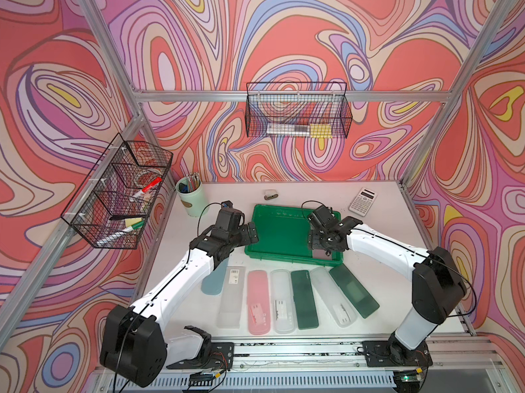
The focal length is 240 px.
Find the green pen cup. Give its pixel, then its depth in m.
(190, 191), 0.997 m
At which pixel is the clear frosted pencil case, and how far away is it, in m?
(230, 314), 0.835 m
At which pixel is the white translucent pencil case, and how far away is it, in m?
(283, 318), 0.811 m
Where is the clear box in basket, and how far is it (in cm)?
(302, 130), 83.8 cm
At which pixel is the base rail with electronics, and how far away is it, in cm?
(297, 365), 73.9 cm
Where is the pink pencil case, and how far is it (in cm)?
(259, 281), 90.6 cm
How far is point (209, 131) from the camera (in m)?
1.055
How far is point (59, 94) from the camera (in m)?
0.619
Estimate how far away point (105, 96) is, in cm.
79.0
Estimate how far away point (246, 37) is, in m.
0.794
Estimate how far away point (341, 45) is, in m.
0.816
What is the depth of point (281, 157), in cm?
116.4
